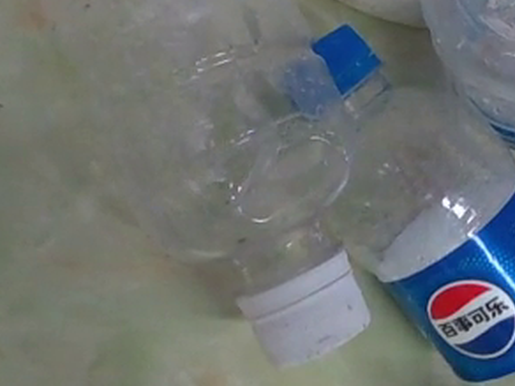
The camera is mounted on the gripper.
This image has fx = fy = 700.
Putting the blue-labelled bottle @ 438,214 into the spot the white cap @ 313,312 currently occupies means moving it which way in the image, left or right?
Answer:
left
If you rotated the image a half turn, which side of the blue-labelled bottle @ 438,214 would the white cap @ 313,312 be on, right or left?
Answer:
right
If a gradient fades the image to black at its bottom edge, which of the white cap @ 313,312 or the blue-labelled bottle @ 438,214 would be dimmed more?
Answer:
the white cap
